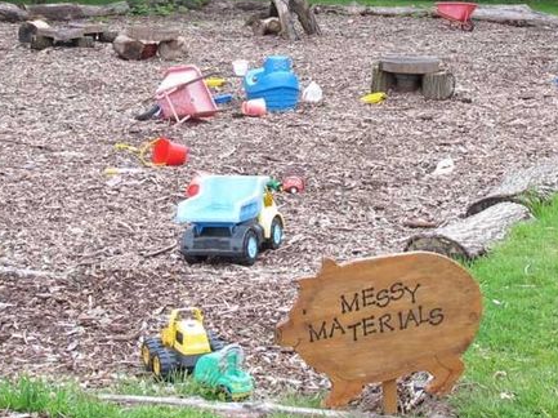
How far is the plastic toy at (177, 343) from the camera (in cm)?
424.2
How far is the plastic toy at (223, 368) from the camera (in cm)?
407.0
